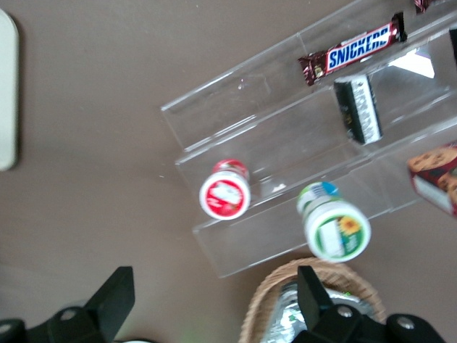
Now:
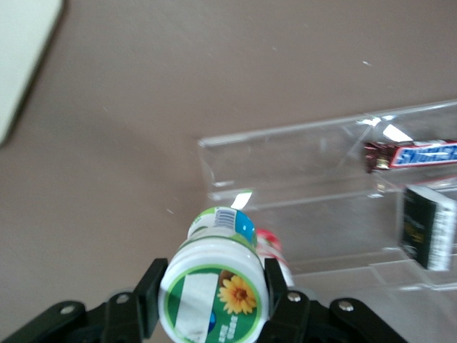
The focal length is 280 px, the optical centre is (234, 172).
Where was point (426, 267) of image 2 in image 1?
[364, 142]
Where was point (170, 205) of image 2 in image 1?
[159, 171]
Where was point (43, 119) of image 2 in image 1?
[36, 133]
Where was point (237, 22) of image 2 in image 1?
out of view
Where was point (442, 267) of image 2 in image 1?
[376, 137]
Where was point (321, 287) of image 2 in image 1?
hidden
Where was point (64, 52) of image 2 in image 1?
[31, 72]
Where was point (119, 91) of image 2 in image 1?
[84, 88]
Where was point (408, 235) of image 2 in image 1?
[345, 121]
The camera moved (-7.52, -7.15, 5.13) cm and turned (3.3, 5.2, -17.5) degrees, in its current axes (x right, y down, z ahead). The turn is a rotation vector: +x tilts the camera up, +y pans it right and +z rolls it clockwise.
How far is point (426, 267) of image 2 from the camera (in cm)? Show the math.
Match in image 1: (364, 142)
Lens distortion: small
With the camera's turn undone = (364, 142) rotated by (-3.3, -5.2, 17.5) degrees = (335, 194)
Disparity in x = 335 - 426 = -91 px
Pixels from centre = 335 - 234 = 101 px
Depth = (focal length * move right - pixels from centre * move ahead) / disparity = (280 * (-7.52) - 101 * 5.13) / (-91) = (-2105.6 - 518.13) / (-91) = -2623.73 / (-91) = 28.8 cm
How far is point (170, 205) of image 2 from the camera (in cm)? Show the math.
Match in image 1: (159, 171)
Lens distortion: small
With the camera's turn undone = (159, 171) rotated by (-3.3, -5.2, 17.5) degrees = (133, 160)
Disparity in y = 160 - 205 = -45 px
Pixels from centre = 160 - 172 = -12 px
Depth = (focal length * move down - pixels from centre * move ahead) / disparity = (280 * (-7.15) - (-12) * 5.13) / (-45) = (-2002 - (-61.56)) / (-45) = -1940.44 / (-45) = 43.1 cm
